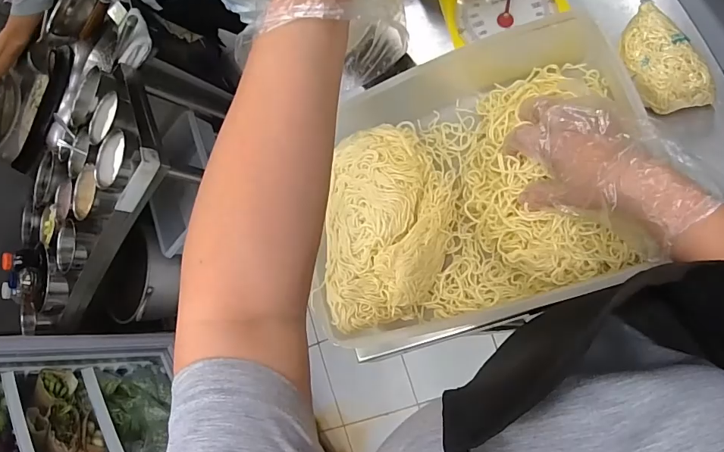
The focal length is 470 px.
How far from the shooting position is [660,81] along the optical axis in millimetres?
345

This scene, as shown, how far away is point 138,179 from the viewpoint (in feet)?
2.828

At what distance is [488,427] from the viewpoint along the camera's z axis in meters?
0.176

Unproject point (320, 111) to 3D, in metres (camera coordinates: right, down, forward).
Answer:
(-0.024, -0.064, 0.253)

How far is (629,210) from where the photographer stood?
0.284 metres

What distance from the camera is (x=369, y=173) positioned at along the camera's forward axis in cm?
44.8

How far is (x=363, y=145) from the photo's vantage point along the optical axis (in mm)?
455

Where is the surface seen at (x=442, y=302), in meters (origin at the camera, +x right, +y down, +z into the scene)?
(0.081, 0.077, 0.462)

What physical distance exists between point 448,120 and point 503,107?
80 mm

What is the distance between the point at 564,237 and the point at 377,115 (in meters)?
0.256

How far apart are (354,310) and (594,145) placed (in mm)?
263

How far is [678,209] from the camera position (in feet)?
0.832

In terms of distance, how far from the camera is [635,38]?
36.3 centimetres

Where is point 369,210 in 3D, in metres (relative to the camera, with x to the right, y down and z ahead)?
(0.007, -0.014, 0.444)

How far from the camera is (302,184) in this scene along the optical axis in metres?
0.248
